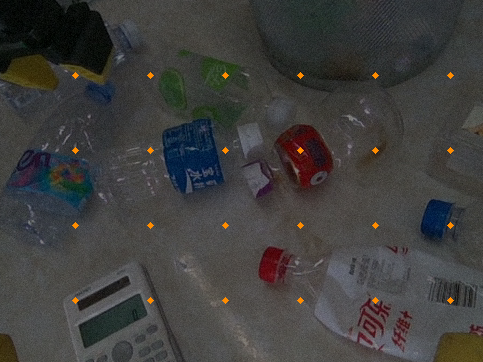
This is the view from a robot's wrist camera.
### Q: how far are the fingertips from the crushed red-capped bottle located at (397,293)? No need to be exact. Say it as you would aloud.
twenty-six centimetres

